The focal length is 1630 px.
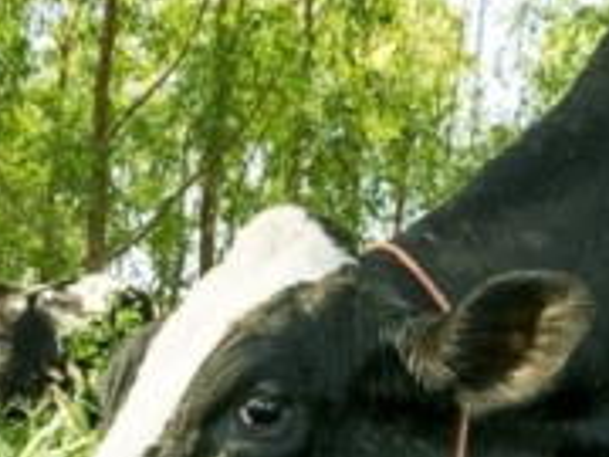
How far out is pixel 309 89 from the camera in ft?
68.8

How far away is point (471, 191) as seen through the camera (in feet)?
9.66

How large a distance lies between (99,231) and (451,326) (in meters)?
16.5

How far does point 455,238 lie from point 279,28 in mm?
18140

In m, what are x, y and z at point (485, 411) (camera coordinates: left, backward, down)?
(-0.28, -2.53, 0.28)

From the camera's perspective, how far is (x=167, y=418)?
7.54 ft

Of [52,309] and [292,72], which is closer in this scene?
[52,309]

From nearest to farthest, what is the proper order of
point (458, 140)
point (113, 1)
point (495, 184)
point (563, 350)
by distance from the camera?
point (563, 350)
point (495, 184)
point (113, 1)
point (458, 140)

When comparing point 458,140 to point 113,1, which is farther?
point 458,140

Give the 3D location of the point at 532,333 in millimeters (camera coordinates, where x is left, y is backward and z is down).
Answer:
(-340, -2482, 159)

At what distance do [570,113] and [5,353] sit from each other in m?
10.4

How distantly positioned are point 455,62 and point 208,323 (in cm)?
3631

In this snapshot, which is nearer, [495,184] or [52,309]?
[495,184]

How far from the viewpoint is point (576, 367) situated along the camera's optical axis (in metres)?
2.65

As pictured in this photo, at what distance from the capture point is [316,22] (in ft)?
70.1

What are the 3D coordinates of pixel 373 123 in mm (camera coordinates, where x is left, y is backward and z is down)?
(-983, -24191, -1527)

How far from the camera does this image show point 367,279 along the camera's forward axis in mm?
2623

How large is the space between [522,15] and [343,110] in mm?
6140

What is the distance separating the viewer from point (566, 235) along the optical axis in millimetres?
2870

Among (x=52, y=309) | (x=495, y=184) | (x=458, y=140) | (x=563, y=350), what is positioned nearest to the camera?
(x=563, y=350)

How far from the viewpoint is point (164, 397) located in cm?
233

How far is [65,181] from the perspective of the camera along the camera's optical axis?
23.7 m

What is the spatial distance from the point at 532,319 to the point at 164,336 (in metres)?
0.56
